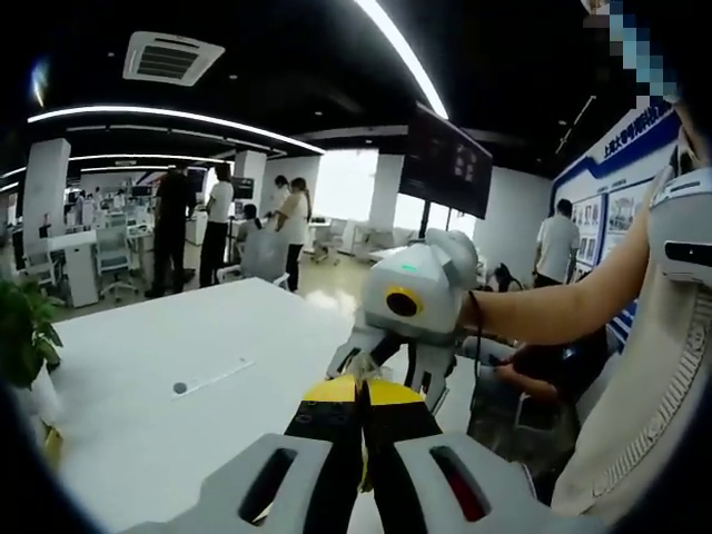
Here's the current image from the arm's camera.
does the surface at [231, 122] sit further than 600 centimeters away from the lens nope
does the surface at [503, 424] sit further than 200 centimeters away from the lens nope
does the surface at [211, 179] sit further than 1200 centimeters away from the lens nope
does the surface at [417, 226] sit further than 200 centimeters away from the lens yep
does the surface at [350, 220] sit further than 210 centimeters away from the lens yep
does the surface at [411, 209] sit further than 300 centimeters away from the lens yep
